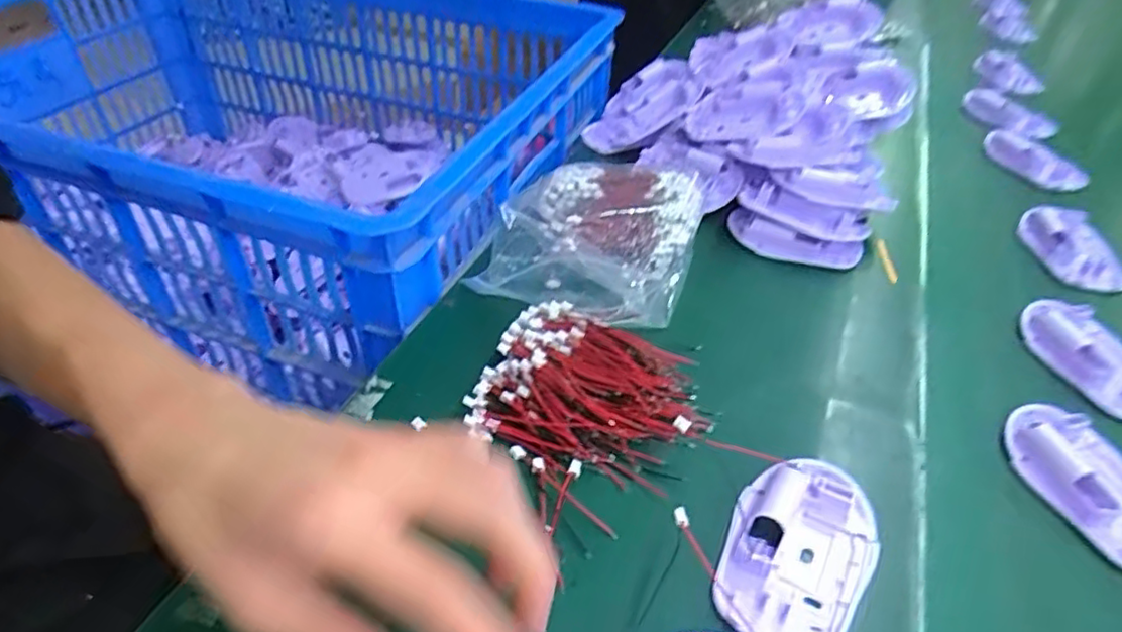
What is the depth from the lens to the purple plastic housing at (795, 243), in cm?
48.7
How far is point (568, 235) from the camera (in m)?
0.445
